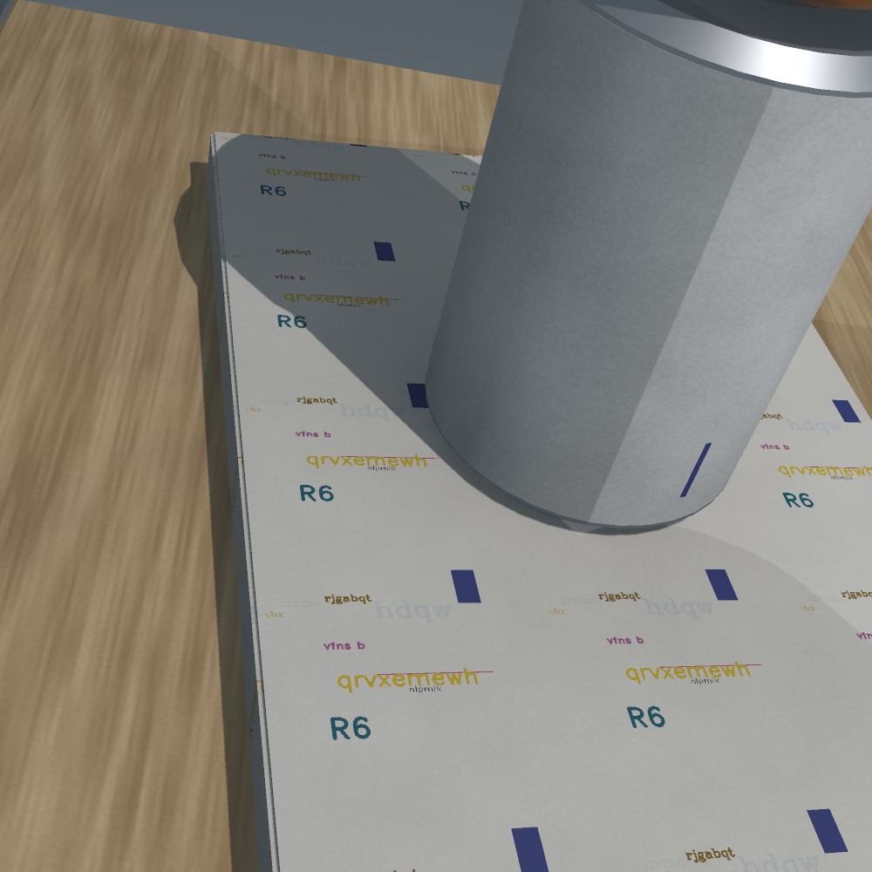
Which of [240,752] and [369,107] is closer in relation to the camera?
[240,752]

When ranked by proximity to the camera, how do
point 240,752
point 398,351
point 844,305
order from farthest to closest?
1. point 844,305
2. point 398,351
3. point 240,752

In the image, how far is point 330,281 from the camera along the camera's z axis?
0.306m

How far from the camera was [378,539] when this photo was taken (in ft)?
0.808

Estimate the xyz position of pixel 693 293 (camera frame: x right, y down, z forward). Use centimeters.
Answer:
(4.5, -2.5, 21.5)

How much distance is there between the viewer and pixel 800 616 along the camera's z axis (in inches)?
10.03

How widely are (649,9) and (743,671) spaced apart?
0.127m

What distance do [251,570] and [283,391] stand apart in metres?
0.052

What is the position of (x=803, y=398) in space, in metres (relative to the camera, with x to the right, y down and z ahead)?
(0.094, -0.009, 0.311)

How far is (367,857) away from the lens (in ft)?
0.643

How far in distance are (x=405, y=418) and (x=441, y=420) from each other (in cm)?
1.2

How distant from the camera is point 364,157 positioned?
35.3cm

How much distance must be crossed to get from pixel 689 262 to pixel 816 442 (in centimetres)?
10.6

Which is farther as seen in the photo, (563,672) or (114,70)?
(114,70)

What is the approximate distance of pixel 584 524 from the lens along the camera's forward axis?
262mm

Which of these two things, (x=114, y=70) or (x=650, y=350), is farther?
(x=114, y=70)

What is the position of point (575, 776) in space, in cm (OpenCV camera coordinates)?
(2.5, 6.0, 21.5)

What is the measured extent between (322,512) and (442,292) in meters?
0.086

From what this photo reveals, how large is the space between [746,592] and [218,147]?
0.620 ft

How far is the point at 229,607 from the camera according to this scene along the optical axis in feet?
0.808

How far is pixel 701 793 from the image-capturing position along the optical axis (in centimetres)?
21.8

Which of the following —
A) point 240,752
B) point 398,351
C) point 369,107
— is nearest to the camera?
point 240,752

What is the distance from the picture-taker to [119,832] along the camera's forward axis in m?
0.207
